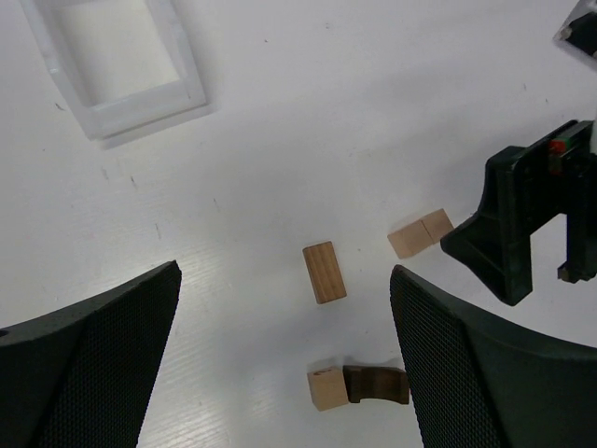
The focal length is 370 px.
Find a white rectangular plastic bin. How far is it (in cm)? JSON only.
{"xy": [117, 56], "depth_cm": 39.5}
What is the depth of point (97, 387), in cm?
9.0
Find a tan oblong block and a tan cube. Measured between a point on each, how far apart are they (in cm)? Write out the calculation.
Tan oblong block: pixel (324, 271), depth ≈ 37.7 cm
Tan cube: pixel (326, 386), depth ≈ 33.9 cm
Offset in the image plane ≈ 10.4 cm
Depth offset = 37.7 - 33.9 = 3.8 cm
Distance = √(offset in the image plane² + depth offset²) = √(10.4² + 3.8²) = 11.1 cm
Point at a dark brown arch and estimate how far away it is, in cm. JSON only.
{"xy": [375, 383], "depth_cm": 36.4}
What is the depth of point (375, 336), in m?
0.39
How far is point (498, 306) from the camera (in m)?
0.42
